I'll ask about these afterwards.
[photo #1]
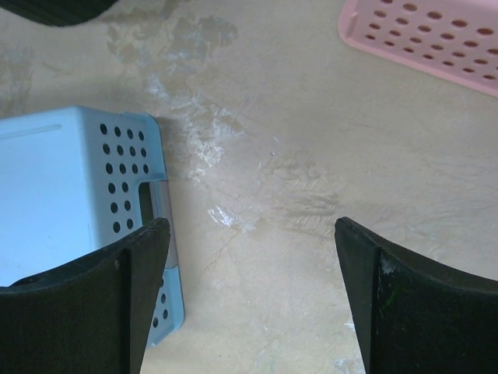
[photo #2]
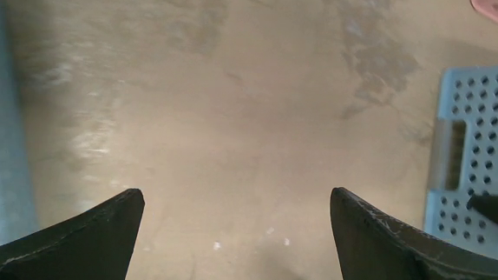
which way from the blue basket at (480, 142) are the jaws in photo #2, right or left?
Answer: left
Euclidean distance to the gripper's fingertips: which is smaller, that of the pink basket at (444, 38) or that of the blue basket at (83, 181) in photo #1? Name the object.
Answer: the blue basket
